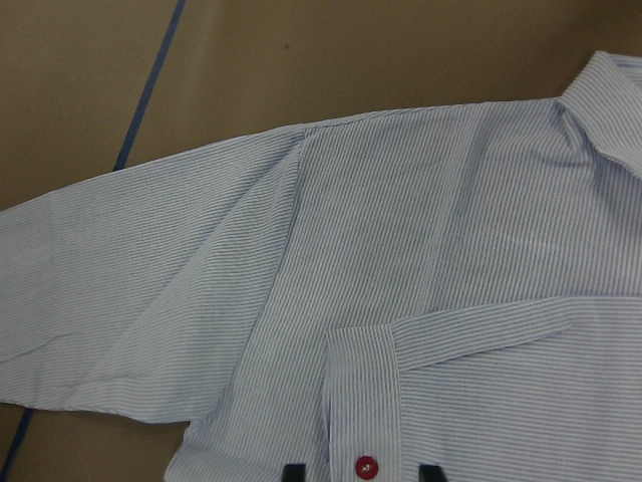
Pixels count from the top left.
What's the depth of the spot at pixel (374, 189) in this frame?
around 32.9 centimeters

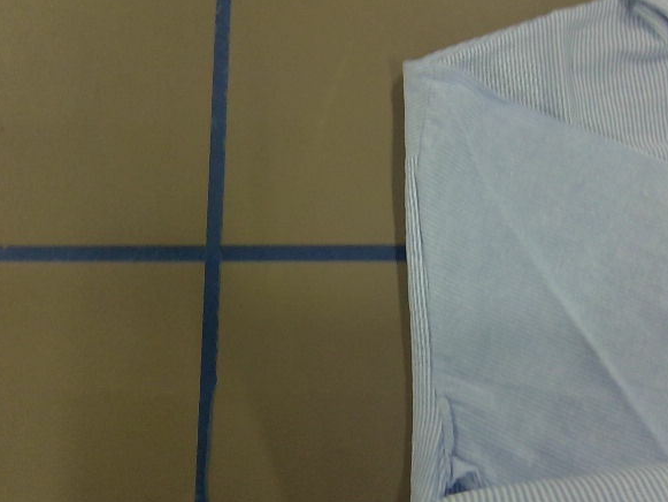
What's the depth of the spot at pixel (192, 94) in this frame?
around 34.1 centimeters

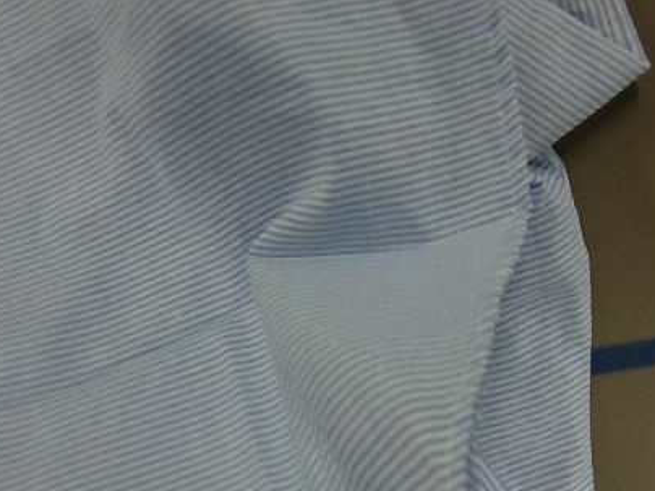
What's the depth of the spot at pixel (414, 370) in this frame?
around 19.4 centimeters

